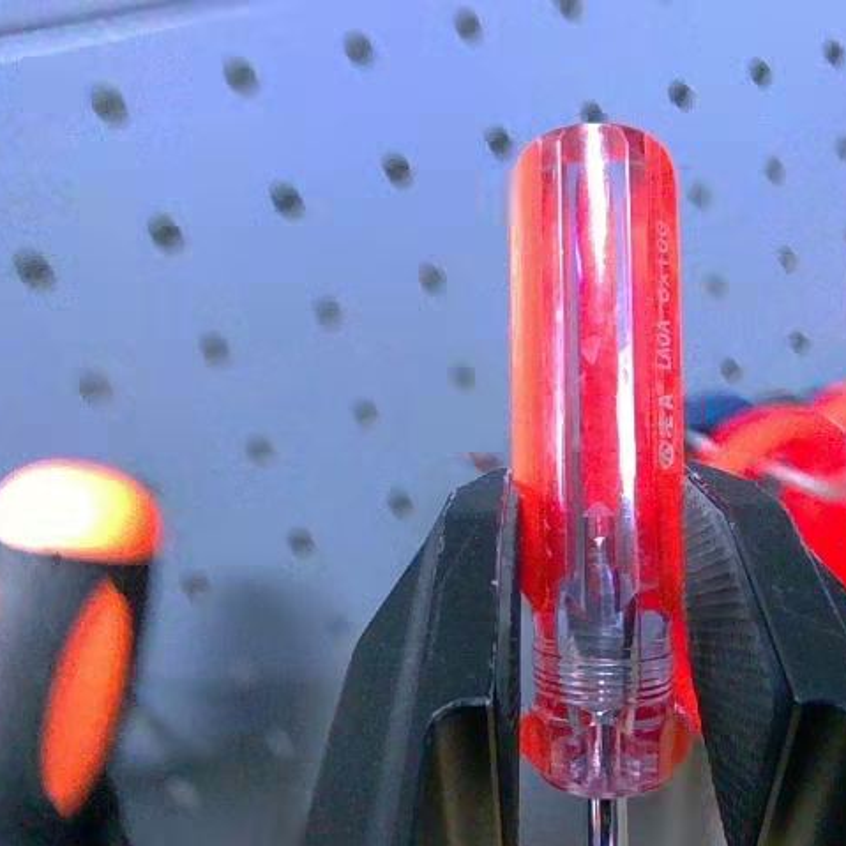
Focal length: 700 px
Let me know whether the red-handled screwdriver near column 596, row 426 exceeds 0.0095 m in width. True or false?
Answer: true
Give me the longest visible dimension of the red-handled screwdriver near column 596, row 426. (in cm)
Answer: 9.0 cm or so.
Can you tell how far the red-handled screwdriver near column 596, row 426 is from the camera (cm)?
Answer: Close to 9.1 cm.
